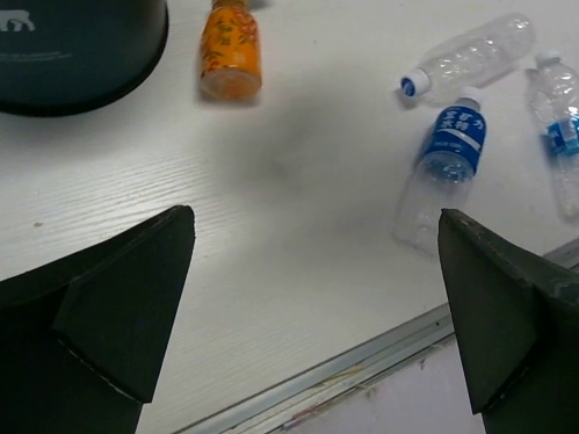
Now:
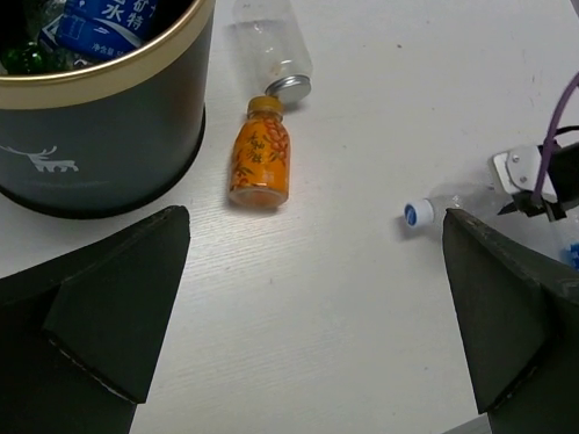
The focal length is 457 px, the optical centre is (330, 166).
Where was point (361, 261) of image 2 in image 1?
[342, 150]
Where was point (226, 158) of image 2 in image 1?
[194, 54]
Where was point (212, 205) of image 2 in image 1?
[184, 100]
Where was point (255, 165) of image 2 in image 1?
[225, 48]
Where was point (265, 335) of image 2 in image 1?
[252, 223]
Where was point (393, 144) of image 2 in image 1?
[365, 38]
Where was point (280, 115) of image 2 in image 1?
[246, 5]
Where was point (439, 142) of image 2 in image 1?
[410, 36]
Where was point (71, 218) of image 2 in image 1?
[36, 117]
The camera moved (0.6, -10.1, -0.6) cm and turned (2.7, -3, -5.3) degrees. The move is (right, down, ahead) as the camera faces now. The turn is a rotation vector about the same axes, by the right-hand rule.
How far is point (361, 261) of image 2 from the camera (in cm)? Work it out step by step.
Match in image 1: (342, 150)
Lens distortion: small
With the camera's turn undone = (342, 150) rotated by (-2.7, 3, 5.3) degrees = (366, 174)
Shift in y = 174 − 261 = -87 px
Pixels from centre = 174 − 166 = 8 px
Depth = (focal length × move down − pixels from centre × move ahead) / shift = (457 × (-10.1) − 8 × (-0.6)) / (-87) = (-4615.7 − (-4.8)) / (-87) = -4610.9 / (-87) = 53.0 cm
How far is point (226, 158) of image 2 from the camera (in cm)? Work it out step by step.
Match in image 1: (194, 54)
Lens distortion: small
With the camera's turn undone = (194, 54) rotated by (-2.7, 3, 5.3) degrees = (231, 67)
Shift in y = 67 − 158 = -91 px
Pixels from centre = 67 − 166 = -99 px
Depth = (focal length × move down − pixels from centre × move ahead) / shift = (457 × (-10.1) − (-99) × (-0.6)) / (-91) = (-4615.7 − 59.4) / (-91) = -4675.1 / (-91) = 51.4 cm
